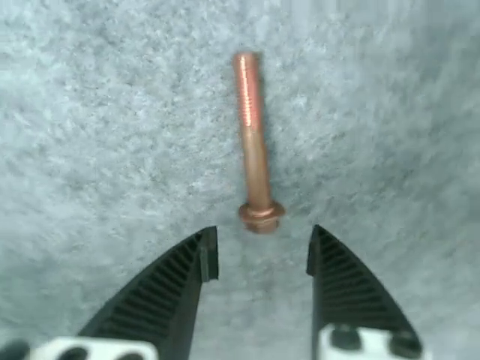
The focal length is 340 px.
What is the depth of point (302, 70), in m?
0.134
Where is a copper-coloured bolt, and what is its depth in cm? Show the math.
Position in the image: (255, 143)
Opposite edges: (236, 54), (265, 233)
Span in pixels = √((265 − 236)² + (233 − 54)²) = 181 px
Physical span ≈ 7.7 cm
Depth = focal length × physical span / span in pixels = 340 × 7.7 / 181 = 14.5 cm
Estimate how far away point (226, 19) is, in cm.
12.5
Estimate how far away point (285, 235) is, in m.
0.166
